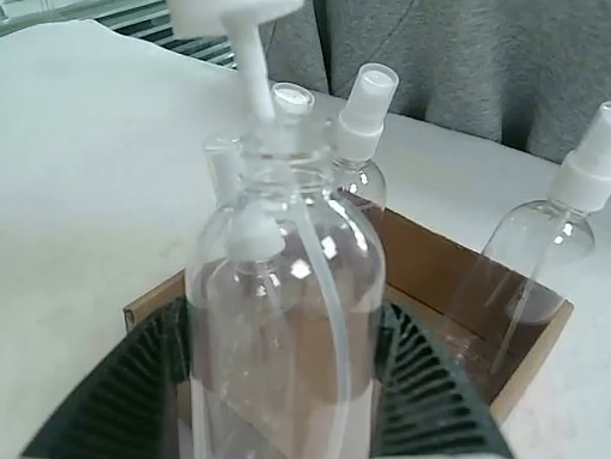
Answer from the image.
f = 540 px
Euclidean pixel (231, 343)–pixel (416, 408) (millimetres):
44
pixel (416, 408) depth (millimetres):
97
depth of pixel (500, 158) (millimetres):
506
pixel (452, 218)/pixel (231, 343) farther from lens:
pixel (452, 218)
